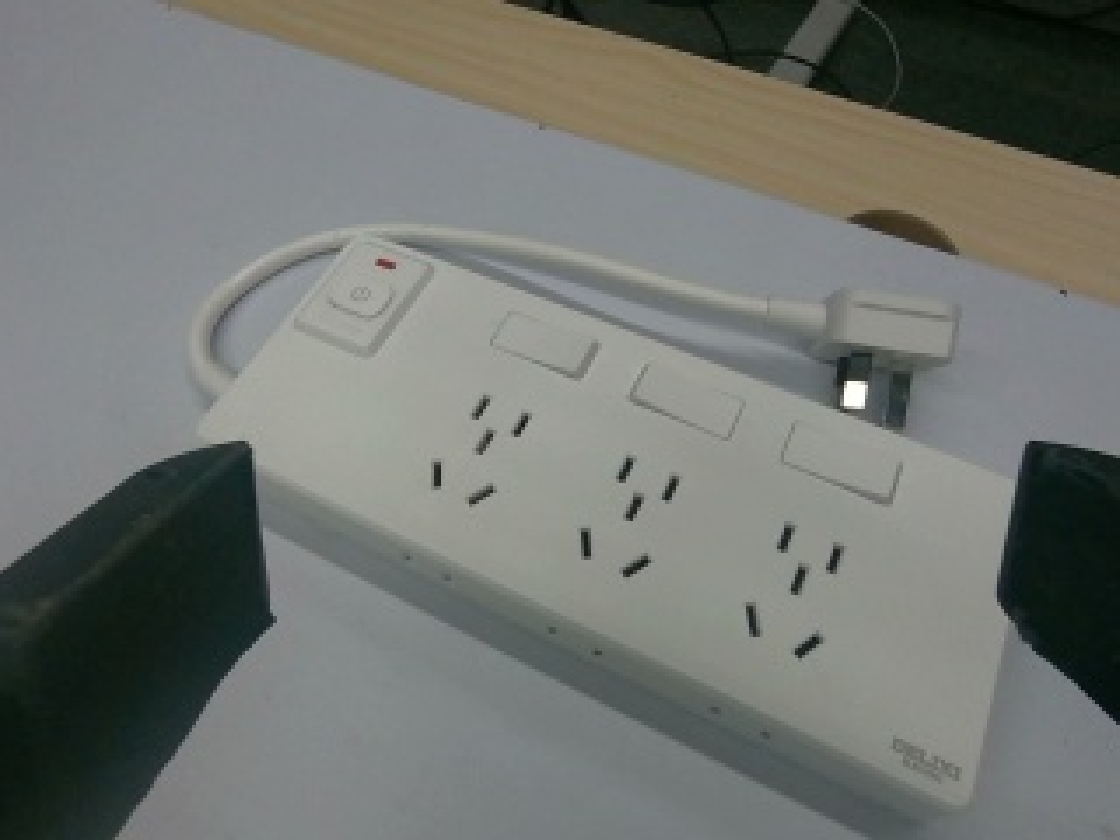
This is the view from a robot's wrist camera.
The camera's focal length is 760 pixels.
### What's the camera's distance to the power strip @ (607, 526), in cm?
19.4

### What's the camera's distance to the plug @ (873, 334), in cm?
21.2

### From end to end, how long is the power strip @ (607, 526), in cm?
21.1

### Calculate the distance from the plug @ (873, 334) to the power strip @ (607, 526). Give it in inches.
3.7

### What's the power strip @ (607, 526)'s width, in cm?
8.8

